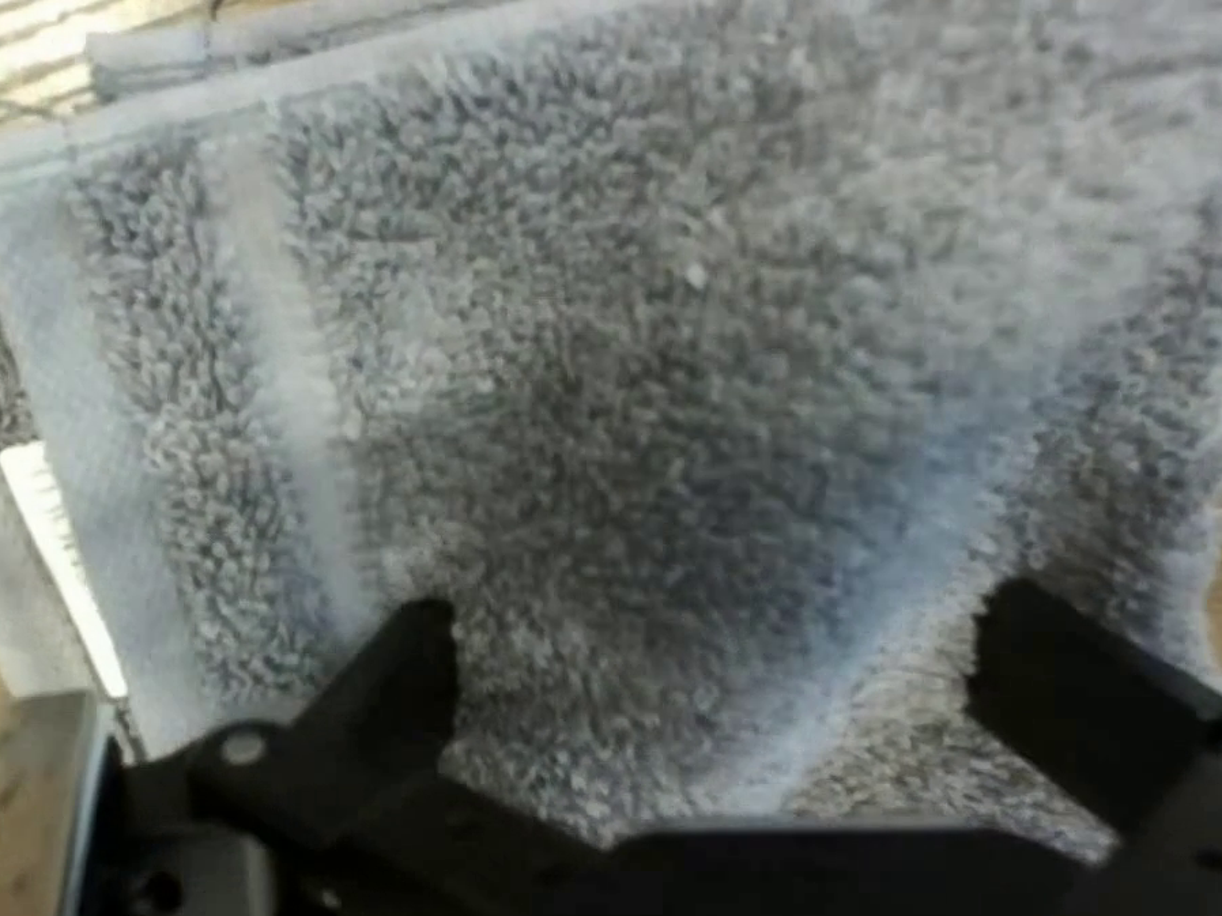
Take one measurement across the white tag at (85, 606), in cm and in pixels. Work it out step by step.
Real size ≈ 4.2 cm
Edges: (17, 446), (125, 699)
Size in the image = √((125 − 17)² + (699 − 446)²) = 275 px
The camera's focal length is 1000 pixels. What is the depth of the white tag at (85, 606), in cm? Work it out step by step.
Depth = focal length × real size ÷ size in the image = 1000 × 4.2 ÷ 275 = 15.3 cm
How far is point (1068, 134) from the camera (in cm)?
13.6
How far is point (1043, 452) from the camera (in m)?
0.148
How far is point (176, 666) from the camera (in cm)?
15.2
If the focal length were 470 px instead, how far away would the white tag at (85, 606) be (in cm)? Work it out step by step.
Depth = focal length × real size ÷ size in the image = 470 × 4.2 ÷ 275 = 7.2 cm
